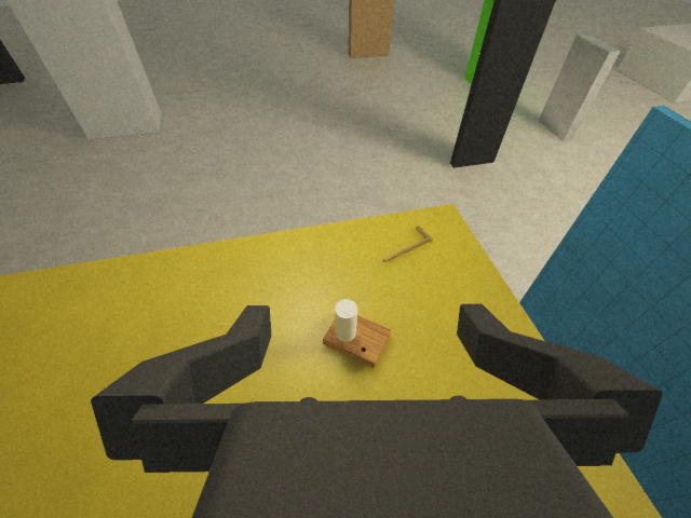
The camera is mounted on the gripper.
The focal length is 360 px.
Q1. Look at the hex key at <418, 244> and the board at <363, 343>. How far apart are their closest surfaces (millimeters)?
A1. 98 mm

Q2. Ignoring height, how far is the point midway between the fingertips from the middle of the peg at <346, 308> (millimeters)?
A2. 129 mm

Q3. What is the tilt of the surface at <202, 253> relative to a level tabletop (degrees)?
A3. 0 deg

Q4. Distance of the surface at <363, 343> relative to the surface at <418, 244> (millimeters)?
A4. 179 mm

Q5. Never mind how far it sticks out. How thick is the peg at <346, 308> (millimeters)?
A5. 23 mm

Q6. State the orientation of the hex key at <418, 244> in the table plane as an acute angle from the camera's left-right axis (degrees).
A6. 31 deg

